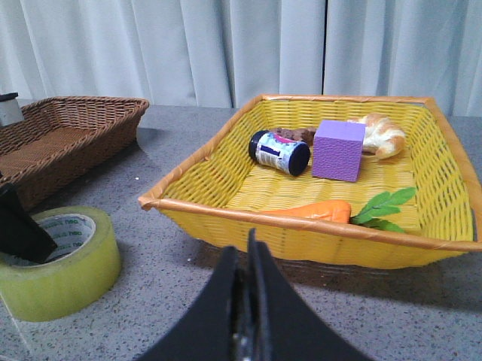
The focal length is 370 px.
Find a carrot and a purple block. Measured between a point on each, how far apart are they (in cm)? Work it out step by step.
Carrot: pixel (334, 210), depth ≈ 35.4 cm
Purple block: pixel (339, 139), depth ≈ 46.4 cm
Difference across the image ≈ 8.4 cm
Depth difference = 46.4 − 35.4 = 11.0 cm
Distance = √(difference across the image² + depth difference²) = √(8.4² + 11.0²) = 13.8 cm
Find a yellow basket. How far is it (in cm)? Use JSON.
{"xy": [215, 195], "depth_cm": 44.3}
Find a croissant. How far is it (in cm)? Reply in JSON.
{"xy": [384, 141], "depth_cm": 51.4}
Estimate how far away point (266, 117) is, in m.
0.631
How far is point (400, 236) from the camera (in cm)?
27.7
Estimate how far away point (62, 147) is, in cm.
64.8
